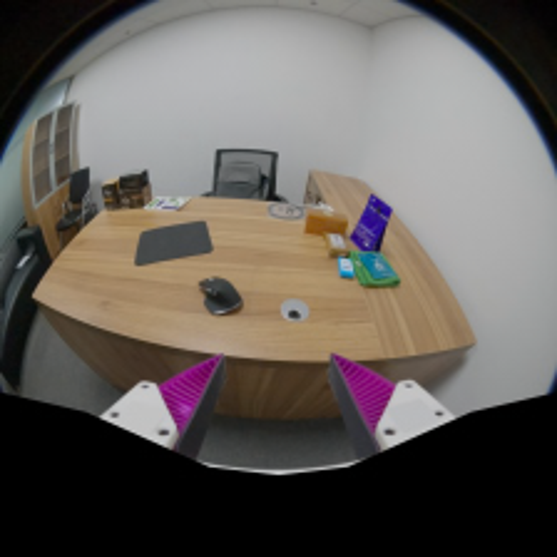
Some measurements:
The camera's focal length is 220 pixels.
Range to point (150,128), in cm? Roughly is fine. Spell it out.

one hundred forty-seven centimetres

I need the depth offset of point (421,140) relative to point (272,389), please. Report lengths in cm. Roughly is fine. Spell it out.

twenty-five centimetres

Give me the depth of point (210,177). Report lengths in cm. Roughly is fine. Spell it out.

one hundred ninety-two centimetres

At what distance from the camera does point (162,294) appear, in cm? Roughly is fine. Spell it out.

forty-nine centimetres

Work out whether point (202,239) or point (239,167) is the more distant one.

point (239,167)

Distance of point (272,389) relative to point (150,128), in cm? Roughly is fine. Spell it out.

two hundred thirty-eight centimetres

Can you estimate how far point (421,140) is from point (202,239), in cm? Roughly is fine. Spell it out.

one hundred twenty-three centimetres

